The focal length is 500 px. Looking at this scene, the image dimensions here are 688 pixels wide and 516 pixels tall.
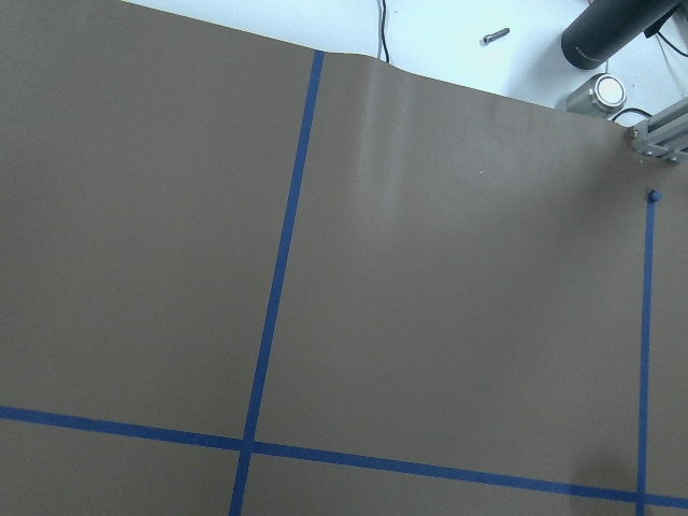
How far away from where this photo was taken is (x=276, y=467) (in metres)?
0.449

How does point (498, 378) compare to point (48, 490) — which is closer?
point (48, 490)

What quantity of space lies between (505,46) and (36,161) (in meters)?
0.588

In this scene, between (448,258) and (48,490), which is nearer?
(48,490)

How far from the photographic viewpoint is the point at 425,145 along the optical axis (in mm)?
527

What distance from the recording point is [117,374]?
438mm

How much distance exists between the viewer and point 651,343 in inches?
21.06

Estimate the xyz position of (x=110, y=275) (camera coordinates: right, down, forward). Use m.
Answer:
(-0.211, 0.013, 0.451)

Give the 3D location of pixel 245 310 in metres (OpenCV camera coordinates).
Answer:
(-0.092, 0.046, 0.466)

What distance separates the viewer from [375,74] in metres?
0.530

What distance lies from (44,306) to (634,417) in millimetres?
583

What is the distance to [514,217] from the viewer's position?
531mm

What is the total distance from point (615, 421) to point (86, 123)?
1.970ft

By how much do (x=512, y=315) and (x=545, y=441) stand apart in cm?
12.8

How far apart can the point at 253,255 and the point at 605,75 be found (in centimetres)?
52.0

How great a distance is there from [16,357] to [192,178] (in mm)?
217

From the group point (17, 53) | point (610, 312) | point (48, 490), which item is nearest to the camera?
point (48, 490)

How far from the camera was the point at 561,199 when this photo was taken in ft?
1.786

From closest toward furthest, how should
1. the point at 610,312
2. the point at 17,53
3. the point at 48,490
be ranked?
the point at 48,490, the point at 17,53, the point at 610,312

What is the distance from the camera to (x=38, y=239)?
1.459ft

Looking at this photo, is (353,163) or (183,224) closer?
(183,224)

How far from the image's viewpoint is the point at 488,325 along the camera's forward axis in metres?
0.506

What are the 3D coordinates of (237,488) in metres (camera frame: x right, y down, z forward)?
(-0.095, 0.200, 0.440)
